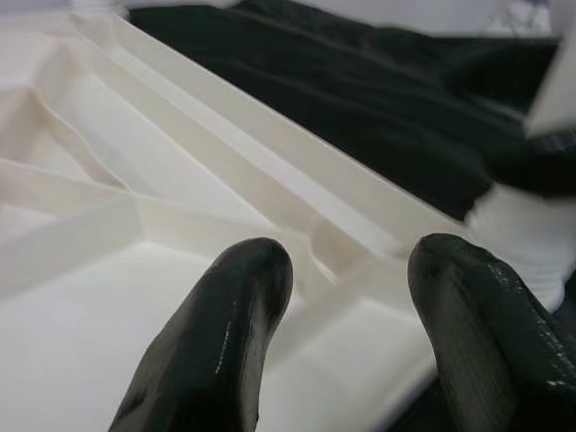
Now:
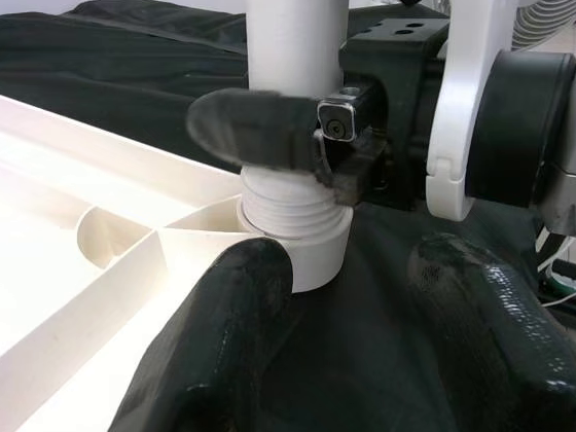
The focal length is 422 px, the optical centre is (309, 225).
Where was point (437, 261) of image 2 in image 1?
on the gripper
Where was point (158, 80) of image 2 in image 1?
[312, 79]
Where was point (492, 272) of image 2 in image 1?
on the gripper
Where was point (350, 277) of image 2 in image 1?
hidden
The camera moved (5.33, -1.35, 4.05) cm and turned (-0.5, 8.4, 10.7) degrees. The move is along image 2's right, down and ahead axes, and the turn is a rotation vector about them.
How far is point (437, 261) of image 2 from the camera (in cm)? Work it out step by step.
Same point in image 1: it moves with the camera, so can't triangulate
Estimated depth ≈ 8.5 cm
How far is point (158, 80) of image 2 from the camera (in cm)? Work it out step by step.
Same point in image 1: (312, 79)
Lens distortion: small
Without the rotation = (312, 79) rotated by (0.5, -8.4, -10.7) degrees = (222, 81)
Disparity in x = 222 - 158 = 64 px
Pixels from centre = 222 - 309 = -87 px
Depth = (focal length · move right - pixels from centre · move ahead) / disparity = (422 · 5.33 - (-87) · 4.05) / 64 = (2249.26 - (-352.35)) / 64 = 2601.61 / 64 = 40.7 cm
